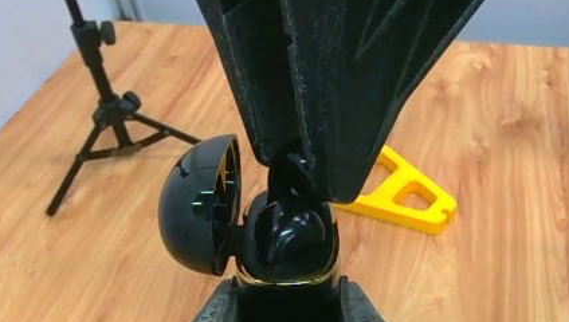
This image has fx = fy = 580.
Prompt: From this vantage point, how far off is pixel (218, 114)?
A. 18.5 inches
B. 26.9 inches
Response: B.

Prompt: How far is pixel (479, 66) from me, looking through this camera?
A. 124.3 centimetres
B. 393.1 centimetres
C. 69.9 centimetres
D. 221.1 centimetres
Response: C.

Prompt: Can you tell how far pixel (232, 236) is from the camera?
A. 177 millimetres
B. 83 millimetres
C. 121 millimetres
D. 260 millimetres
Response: C.

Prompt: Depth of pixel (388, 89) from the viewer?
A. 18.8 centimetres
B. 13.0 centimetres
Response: B.

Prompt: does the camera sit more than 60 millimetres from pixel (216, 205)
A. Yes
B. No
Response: A.

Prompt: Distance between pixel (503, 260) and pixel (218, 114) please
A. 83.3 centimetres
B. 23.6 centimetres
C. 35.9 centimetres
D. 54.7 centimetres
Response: C.

